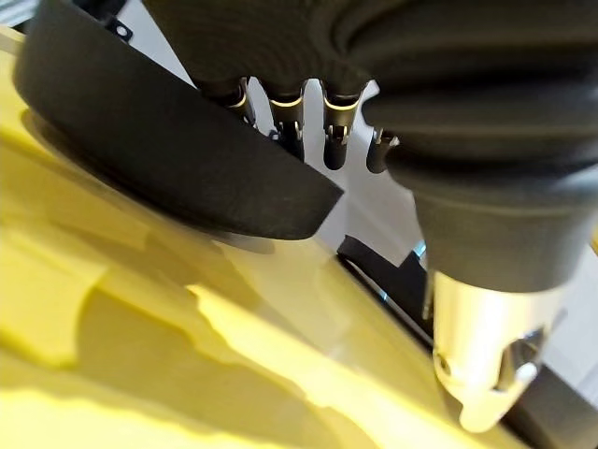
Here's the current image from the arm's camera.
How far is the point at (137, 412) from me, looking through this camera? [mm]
approximately 46 mm

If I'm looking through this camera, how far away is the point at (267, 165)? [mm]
approximately 104 mm

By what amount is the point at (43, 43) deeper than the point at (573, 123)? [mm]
approximately 45 mm

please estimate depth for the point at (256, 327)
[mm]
approximately 84 mm

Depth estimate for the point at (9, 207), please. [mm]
approximately 60 mm

